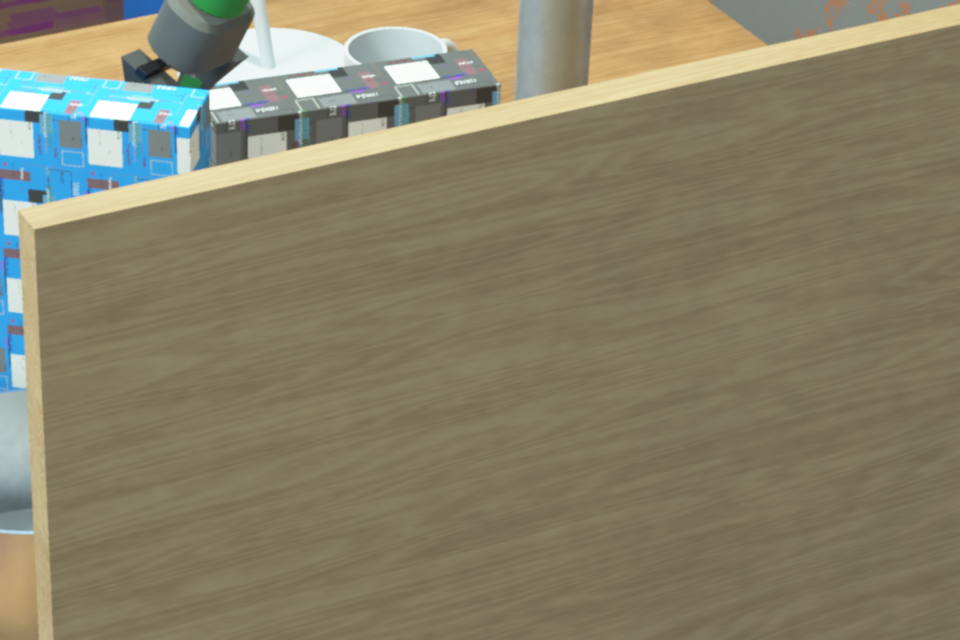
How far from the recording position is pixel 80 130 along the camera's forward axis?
6.748ft

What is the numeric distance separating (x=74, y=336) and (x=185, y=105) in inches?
22.73

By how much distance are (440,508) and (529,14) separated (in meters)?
0.433

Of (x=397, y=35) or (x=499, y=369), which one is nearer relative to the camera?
(x=499, y=369)

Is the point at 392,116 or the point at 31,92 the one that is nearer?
the point at 31,92

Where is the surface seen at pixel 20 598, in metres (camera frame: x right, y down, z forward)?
(-0.283, 0.172, 2.036)

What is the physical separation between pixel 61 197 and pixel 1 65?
71.3 centimetres

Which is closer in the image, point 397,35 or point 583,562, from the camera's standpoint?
point 583,562

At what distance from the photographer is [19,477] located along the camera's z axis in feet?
7.156

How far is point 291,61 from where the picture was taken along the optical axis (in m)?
2.751

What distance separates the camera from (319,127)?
7.799ft

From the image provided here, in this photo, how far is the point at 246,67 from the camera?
273.9cm

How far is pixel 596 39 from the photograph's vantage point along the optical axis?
2845mm

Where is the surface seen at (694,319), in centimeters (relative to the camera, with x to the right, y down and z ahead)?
(11.0, 0.0, 168.8)

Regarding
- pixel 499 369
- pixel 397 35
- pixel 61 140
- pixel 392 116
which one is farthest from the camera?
pixel 397 35

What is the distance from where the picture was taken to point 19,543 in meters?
2.013

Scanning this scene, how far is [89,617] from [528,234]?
0.282 meters

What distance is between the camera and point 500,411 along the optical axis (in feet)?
5.427

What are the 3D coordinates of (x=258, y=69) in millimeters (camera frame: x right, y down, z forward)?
(-184, -208, 2737)

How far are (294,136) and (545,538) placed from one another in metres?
0.727

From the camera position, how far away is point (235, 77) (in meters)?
2.723

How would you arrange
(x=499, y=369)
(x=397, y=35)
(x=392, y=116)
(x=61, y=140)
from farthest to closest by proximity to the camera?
(x=397, y=35) → (x=392, y=116) → (x=61, y=140) → (x=499, y=369)

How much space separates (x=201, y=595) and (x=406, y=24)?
1306 mm
